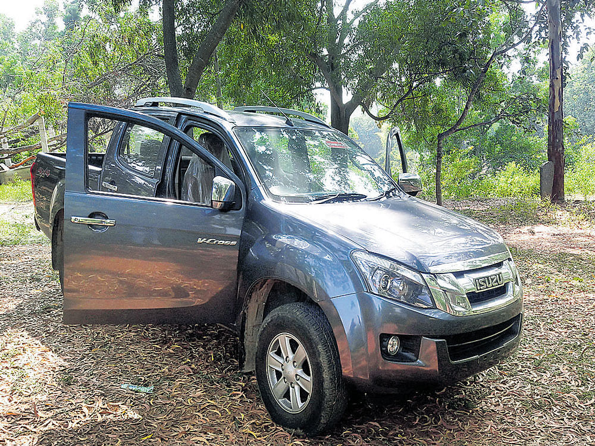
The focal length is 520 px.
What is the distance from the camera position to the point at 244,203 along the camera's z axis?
3.67 meters

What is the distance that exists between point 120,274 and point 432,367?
7.47 feet

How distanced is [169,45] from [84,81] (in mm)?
6191

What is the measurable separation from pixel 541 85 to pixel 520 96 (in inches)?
733

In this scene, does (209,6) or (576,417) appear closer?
(576,417)

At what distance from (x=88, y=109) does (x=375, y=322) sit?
2.65 m

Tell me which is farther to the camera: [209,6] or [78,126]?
[209,6]

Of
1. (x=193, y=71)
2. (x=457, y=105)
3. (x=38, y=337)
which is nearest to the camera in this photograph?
(x=38, y=337)

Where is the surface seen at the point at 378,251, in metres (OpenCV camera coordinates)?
(0.47, 0.17, 3.01)

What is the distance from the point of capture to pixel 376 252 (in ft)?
9.86

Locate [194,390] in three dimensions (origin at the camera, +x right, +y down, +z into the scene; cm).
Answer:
(-76, 123, 384)

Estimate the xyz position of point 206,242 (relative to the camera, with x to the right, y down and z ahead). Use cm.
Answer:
(-64, 14, 366)

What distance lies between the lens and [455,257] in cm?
312

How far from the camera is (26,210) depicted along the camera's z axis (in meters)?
13.5

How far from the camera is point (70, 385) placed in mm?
3920

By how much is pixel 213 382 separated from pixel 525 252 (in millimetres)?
6165

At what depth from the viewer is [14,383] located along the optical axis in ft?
12.9

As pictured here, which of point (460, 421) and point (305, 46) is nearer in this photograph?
point (460, 421)

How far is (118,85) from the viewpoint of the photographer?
16078 millimetres

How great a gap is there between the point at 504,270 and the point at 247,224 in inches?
68.0

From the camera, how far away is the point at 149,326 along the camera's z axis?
5.02 m

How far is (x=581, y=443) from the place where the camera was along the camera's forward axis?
3266mm

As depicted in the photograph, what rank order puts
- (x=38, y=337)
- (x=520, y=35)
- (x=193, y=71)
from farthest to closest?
(x=520, y=35)
(x=193, y=71)
(x=38, y=337)
